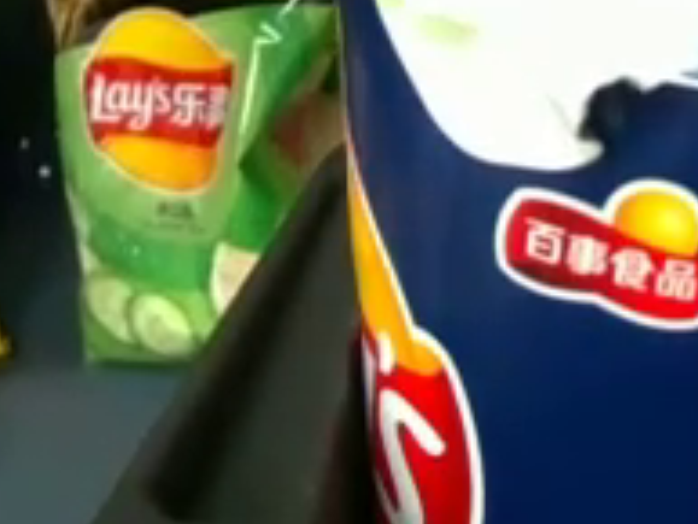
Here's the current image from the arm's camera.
Of the spot at (x=12, y=139) and the spot at (x=117, y=157), which sits deeper in the scene? Answer: Farther: the spot at (x=12, y=139)
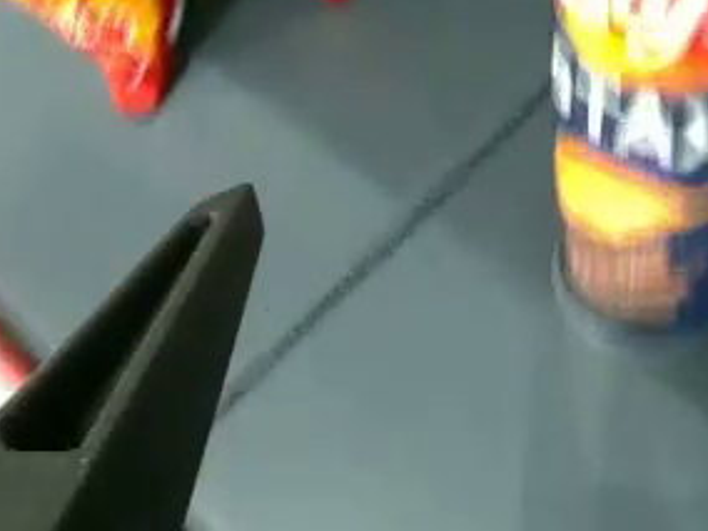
Of the spot at (x=208, y=280) and the spot at (x=230, y=90), which sits deeper in the scene? Answer: Farther: the spot at (x=230, y=90)
